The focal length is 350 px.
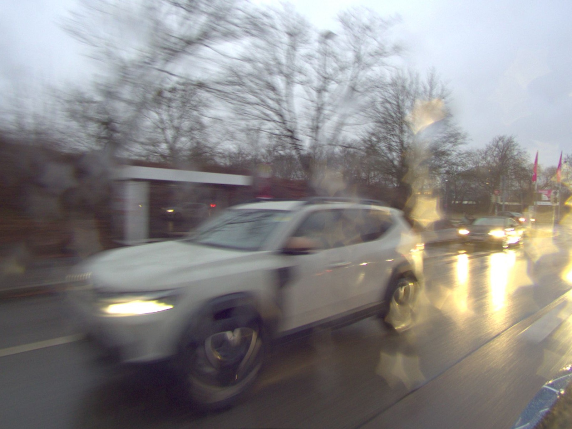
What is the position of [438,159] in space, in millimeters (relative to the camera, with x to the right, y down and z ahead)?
(12339, -4318, 29378)

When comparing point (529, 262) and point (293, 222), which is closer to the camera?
point (293, 222)

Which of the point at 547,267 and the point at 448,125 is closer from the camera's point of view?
the point at 547,267

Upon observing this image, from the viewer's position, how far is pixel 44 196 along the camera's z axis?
10616 mm

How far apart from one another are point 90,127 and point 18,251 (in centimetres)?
612

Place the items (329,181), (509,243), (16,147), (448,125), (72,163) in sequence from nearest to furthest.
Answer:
(16,147)
(72,163)
(509,243)
(329,181)
(448,125)

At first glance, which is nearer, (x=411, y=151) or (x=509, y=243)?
(x=509, y=243)

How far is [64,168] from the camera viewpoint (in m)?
11.4

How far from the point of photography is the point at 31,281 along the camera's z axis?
653cm

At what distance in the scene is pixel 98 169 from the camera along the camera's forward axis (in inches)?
522

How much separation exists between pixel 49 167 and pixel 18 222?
2.00 meters

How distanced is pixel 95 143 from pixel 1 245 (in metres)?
5.78

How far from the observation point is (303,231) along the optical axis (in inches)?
135

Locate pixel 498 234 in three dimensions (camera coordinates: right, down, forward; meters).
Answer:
(9.37, 0.86, 16.17)

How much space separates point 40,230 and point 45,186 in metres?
2.50

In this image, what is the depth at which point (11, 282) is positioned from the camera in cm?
634

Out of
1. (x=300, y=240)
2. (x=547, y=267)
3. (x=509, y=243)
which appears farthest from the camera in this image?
(x=509, y=243)

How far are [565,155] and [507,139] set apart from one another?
1139 inches

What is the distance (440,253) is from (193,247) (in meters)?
11.9

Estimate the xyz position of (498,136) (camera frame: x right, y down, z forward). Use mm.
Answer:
(45603, -16120, 78356)

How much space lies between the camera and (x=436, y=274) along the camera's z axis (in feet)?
28.4

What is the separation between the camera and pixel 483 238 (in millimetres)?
16405

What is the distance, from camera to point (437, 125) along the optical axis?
2742 centimetres
